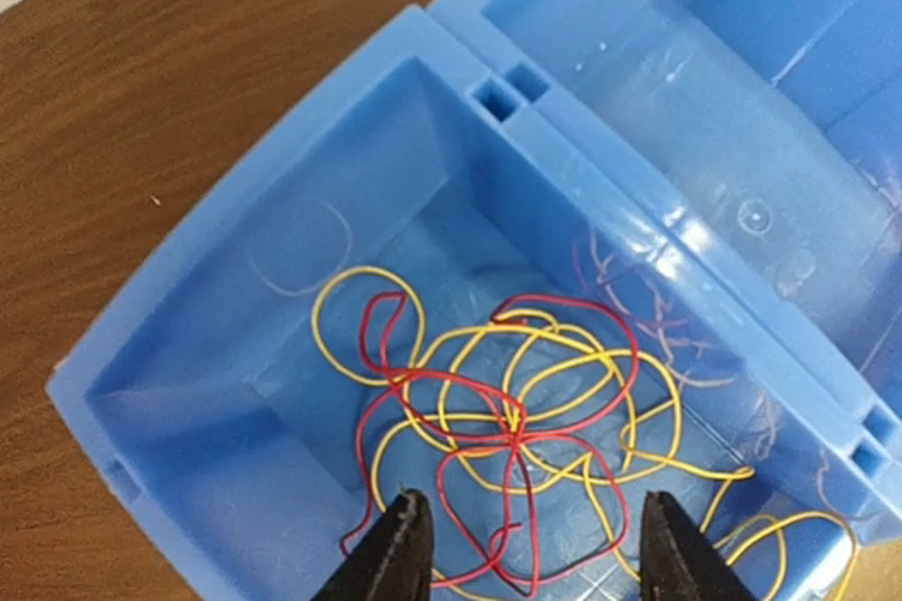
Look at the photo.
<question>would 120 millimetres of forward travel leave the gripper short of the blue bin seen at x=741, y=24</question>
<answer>Yes.</answer>
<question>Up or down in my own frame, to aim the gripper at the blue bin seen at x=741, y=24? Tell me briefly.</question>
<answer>You'd move up.</answer>
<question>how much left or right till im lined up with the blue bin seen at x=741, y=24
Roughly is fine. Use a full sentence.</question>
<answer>The arm's lateral step to align the jaws with the blue bin seen at x=741, y=24 is 10 centimetres right.</answer>
